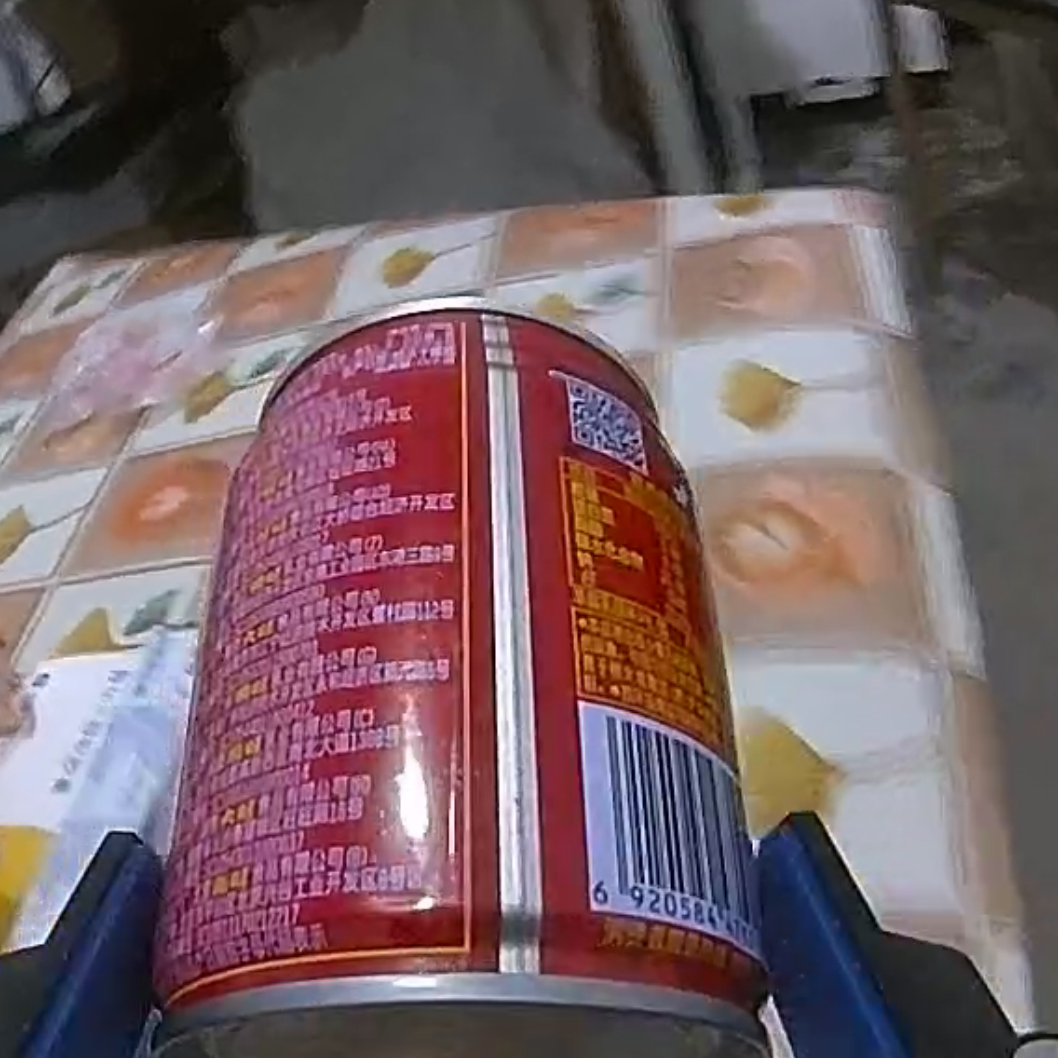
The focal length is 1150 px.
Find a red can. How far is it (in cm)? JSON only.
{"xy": [461, 878], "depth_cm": 8.8}
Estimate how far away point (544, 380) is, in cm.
12.4
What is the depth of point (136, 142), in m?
1.391
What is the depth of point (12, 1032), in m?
0.083
